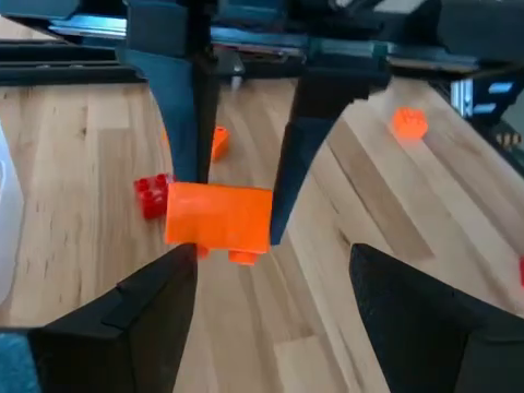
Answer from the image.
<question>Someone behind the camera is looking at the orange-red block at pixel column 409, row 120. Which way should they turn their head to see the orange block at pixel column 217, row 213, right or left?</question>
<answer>left</answer>
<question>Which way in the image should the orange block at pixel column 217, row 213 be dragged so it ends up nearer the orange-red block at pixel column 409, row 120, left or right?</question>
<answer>right</answer>
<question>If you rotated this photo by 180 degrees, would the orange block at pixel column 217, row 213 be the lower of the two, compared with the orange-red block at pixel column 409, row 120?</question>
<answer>no</answer>
